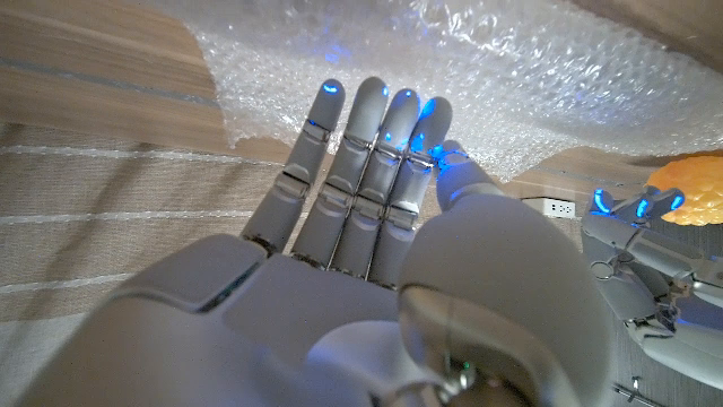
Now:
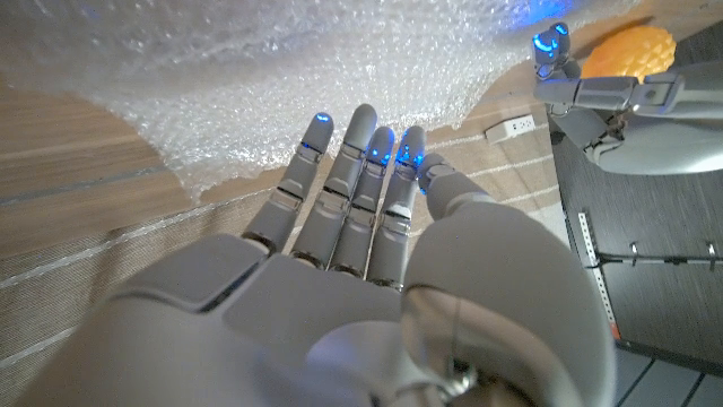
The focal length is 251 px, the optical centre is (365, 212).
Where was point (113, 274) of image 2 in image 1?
[129, 182]
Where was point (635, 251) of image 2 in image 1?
[636, 387]
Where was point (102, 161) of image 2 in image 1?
[159, 71]
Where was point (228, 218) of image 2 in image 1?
[250, 177]
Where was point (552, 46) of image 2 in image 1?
moved
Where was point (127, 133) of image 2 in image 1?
[192, 54]
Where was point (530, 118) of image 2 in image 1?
[572, 205]
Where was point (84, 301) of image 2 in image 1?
[94, 195]
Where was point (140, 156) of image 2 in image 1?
[194, 82]
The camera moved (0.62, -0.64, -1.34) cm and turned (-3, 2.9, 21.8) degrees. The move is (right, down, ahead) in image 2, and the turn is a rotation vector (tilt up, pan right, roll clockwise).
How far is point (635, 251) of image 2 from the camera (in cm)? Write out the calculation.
Match in image 1: (636, 387)
Lens distortion: small, but non-square pixels can throw off triangulation
Depth by eye ~ 158.5 cm
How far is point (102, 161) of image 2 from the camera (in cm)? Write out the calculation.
Match in image 1: (159, 71)
Lens distortion: small, but non-square pixels can throw off triangulation
Depth by eye ~ 22.6 cm
